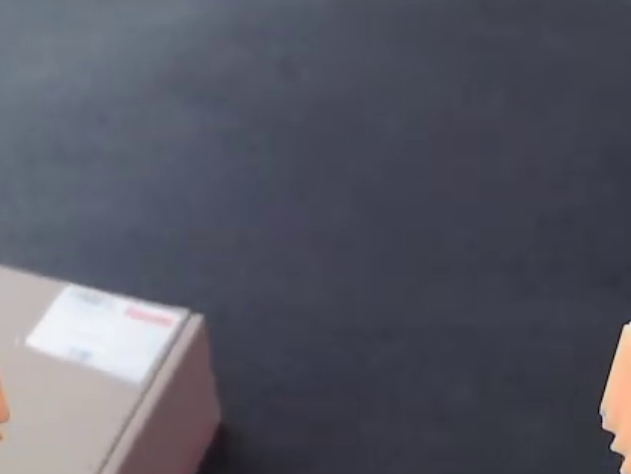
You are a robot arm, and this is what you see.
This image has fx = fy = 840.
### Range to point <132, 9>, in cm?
about 85.1 centimeters

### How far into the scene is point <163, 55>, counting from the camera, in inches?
about 30.3 inches

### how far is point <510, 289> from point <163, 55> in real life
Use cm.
about 41.9 centimeters

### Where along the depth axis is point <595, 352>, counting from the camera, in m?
about 0.480 meters

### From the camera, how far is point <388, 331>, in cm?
about 50.3 centimeters

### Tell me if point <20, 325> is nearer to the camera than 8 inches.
no

